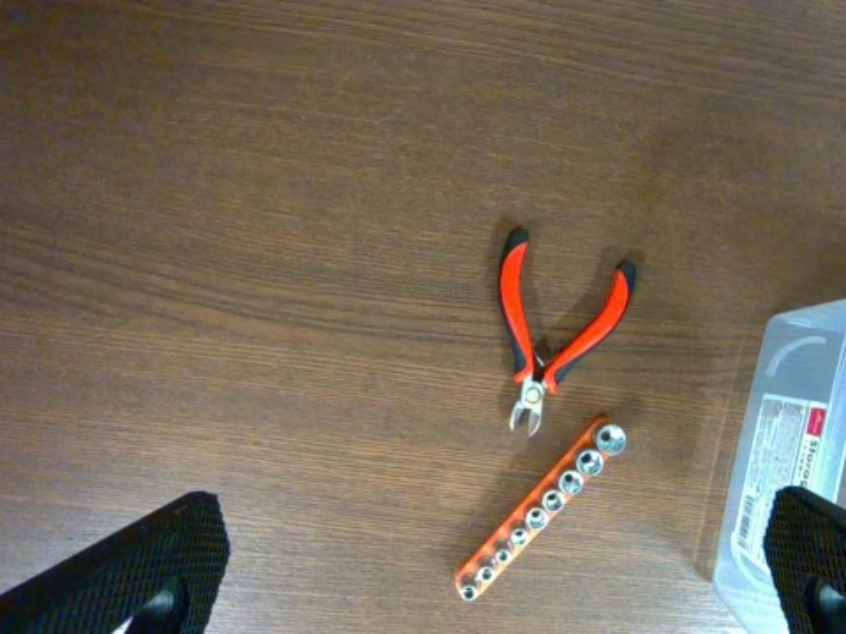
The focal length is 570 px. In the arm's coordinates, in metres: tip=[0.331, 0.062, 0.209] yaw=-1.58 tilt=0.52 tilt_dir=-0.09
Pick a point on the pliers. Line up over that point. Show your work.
Pliers: at (540, 375)
Where the gripper would land: (478, 404)
Offset right in the picture: about 0.034 m
Offset up in the picture: about 0.016 m
Picture right, in the arm's axes = (cos(yaw), sin(yaw)) = (cos(-1.58), sin(-1.58)) = (-0.009, -1.000)
Picture up, in the arm's axes = (-sin(yaw), cos(yaw)) = (1.000, -0.009)
Move = offset right * picture right + offset up * picture up = 0.034 * (-0.009, -1.000) + 0.016 * (1.000, -0.009) = (0.016, -0.034) m
New position = tip + move = (0.331, 0.062) + (0.016, -0.034) = (0.347, 0.028) m
Length of the move = sqrt(0.016^2 + (-0.034)^2) = 0.038 m
Lined up before moving (within 0.02 m)? 0.038 >= 0.02, so no
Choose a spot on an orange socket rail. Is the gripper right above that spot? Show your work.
Orange socket rail: at (598, 446)
Where the gripper would land: (478, 404)
Offset right in the picture: about 0.065 m
Offset up in the picture: about -0.020 m
Picture right, in the arm's axes = (cos(yaw), sin(yaw)) = (cos(-1.58), sin(-1.58)) = (-0.009, -1.000)
Picture up, in the arm's axes = (-sin(yaw), cos(yaw)) = (1.000, -0.009)
Move = offset right * picture right + offset up * picture up = 0.065 * (-0.009, -1.000) + (-0.020) * (1.000, -0.009) = (-0.021, -0.065) m
New position = tip + move = (0.331, 0.062) + (-0.021, -0.065) = (0.310, -0.003) m
Length of the move = sqrt((-0.021)^2 + (-0.065)^2) = 0.068 m
Lined up (within 0.02 m)? 0.068 >= 0.02, so no
